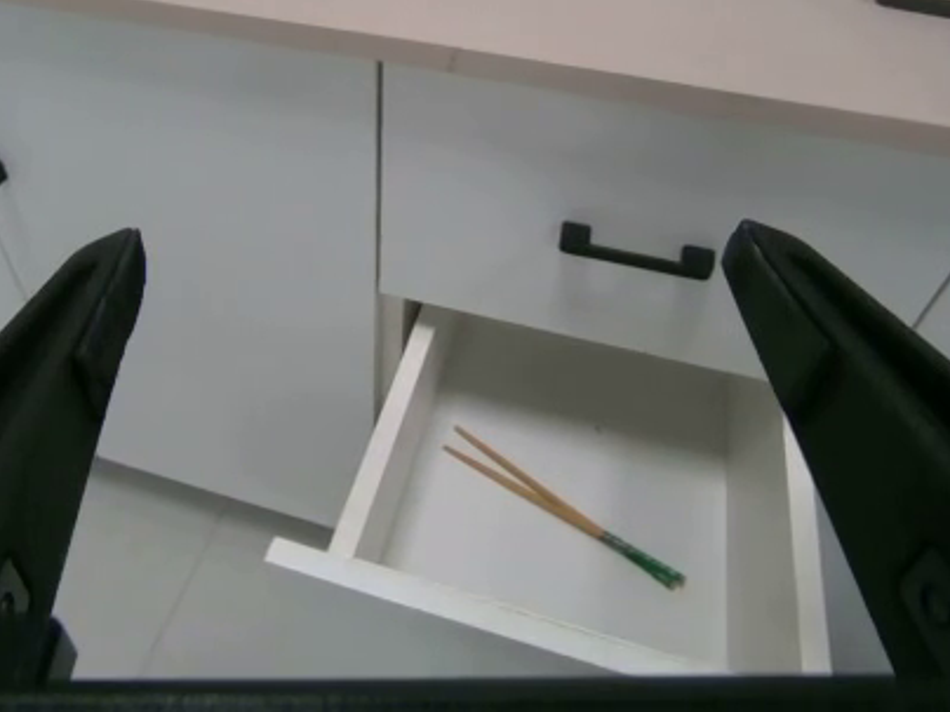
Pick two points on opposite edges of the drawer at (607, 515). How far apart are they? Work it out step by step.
Actual size ≈ 32.4 cm
Opposite edges: (365, 459), (819, 564)
Size in the image = sqrt((819 - 365)^2 + (564 - 459)^2) = 466 px
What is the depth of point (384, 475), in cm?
58.9
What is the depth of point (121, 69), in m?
0.557
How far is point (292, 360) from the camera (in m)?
0.730
